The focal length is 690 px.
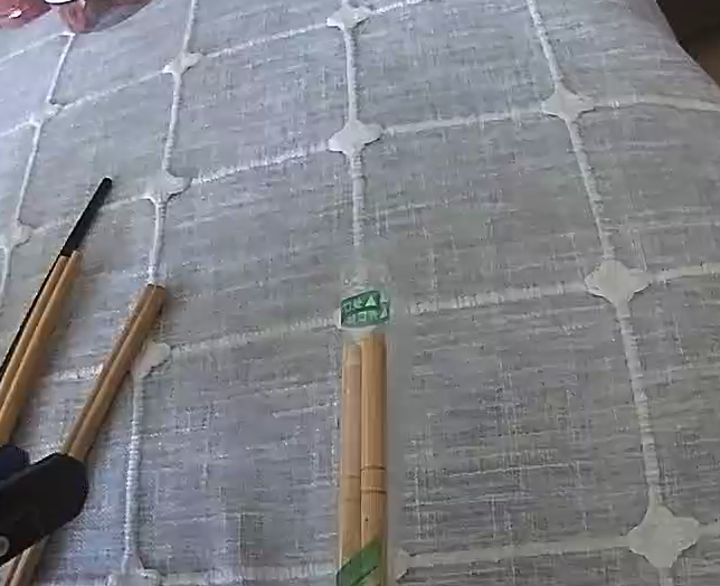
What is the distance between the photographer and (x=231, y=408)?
0.626ft

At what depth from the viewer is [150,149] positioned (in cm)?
25.7

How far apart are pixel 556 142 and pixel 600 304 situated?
2.34 inches

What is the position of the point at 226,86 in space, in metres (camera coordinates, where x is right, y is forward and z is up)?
(-0.052, 0.262, 0.084)

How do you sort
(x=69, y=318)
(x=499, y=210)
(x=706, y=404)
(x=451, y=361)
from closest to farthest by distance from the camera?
(x=706, y=404) → (x=451, y=361) → (x=499, y=210) → (x=69, y=318)

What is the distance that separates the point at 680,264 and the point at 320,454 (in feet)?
0.367

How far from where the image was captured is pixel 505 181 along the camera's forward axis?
205 millimetres

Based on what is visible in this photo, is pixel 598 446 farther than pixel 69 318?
No

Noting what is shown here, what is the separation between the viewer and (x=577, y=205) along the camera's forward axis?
0.195 meters

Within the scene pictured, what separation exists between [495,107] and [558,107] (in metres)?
0.020

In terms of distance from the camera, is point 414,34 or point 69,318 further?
point 414,34

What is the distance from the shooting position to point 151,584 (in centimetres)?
17.0

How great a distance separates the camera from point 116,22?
0.314 metres

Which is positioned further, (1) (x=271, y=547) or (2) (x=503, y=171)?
(2) (x=503, y=171)

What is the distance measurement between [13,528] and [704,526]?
16.4 centimetres

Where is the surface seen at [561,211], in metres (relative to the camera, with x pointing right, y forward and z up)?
(0.058, 0.195, 0.025)

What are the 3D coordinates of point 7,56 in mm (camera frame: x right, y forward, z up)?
(-192, 335, 143)

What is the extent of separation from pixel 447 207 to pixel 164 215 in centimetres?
9.9

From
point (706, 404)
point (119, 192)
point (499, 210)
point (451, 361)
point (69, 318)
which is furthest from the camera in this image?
point (119, 192)

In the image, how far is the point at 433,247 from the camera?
200 millimetres

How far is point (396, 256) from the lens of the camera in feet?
0.661

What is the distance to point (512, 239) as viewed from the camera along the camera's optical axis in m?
0.195

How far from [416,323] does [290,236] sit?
53 mm
